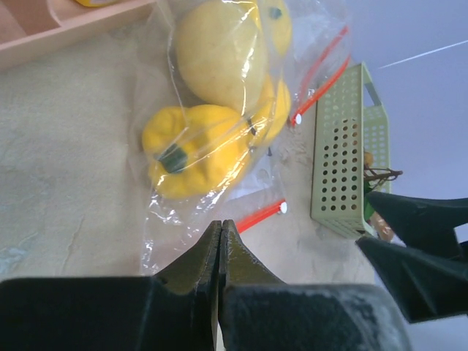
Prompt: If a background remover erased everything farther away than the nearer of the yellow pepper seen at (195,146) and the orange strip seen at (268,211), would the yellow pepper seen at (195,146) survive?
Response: yes

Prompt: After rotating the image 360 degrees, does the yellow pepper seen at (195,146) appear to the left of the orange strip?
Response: yes

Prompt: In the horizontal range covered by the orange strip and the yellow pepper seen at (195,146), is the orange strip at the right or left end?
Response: right

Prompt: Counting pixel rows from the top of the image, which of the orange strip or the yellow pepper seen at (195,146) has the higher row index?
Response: the orange strip

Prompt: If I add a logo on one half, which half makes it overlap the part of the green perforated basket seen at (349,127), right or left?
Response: right

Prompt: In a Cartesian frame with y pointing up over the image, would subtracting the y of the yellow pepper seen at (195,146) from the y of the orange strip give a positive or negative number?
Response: negative

